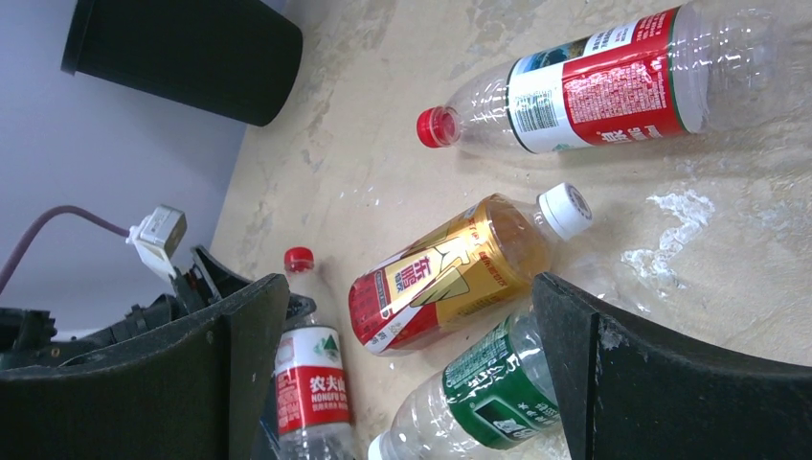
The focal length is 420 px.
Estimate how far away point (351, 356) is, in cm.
41.3
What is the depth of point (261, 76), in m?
0.627
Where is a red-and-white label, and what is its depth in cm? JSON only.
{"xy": [311, 383], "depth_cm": 37.1}
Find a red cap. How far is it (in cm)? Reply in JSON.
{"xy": [438, 133], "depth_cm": 32.6}
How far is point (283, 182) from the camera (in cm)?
61.2
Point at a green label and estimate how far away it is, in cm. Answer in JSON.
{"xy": [503, 411], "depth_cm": 21.6}
